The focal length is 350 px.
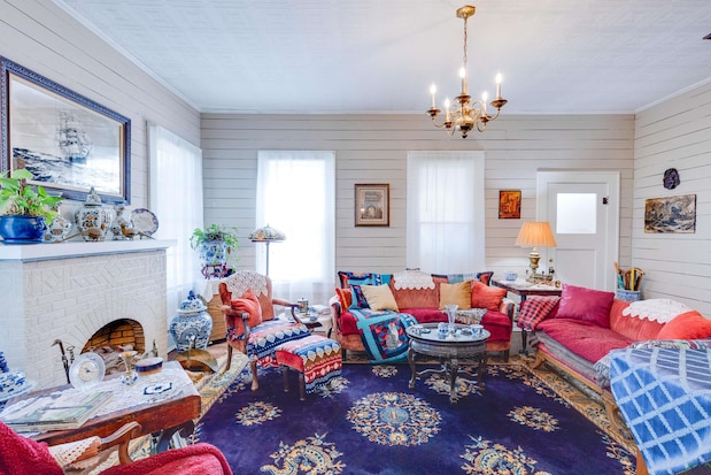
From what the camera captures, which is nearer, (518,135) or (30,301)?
(30,301)

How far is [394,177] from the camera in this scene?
498cm

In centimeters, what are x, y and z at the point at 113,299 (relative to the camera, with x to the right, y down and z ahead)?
(-185, 47, 269)

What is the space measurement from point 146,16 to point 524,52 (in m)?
3.23

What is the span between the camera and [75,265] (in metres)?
2.33

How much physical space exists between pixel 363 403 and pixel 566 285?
8.36ft

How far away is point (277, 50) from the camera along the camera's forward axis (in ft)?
10.5

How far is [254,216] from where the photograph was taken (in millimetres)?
4969

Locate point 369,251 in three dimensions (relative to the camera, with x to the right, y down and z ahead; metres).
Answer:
(0.20, 0.20, 5.02)

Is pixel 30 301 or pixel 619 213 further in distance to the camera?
pixel 619 213

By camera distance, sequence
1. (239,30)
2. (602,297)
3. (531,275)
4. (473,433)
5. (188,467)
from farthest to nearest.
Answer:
1. (531,275)
2. (602,297)
3. (239,30)
4. (473,433)
5. (188,467)

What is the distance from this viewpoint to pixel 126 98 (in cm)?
337

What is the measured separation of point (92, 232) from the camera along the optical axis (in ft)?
8.53

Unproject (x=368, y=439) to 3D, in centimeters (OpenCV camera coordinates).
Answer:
(8, 135, 233)

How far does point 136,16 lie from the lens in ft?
8.99

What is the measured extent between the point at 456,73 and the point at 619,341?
9.57 ft

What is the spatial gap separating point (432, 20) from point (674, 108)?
368 centimetres

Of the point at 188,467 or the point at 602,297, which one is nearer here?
the point at 188,467

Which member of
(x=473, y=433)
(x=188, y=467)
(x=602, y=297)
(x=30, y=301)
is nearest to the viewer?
(x=188, y=467)

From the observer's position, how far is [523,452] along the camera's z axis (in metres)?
2.18

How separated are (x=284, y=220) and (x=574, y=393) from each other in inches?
149

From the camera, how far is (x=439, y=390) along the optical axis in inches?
120

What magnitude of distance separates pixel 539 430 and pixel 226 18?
12.5ft
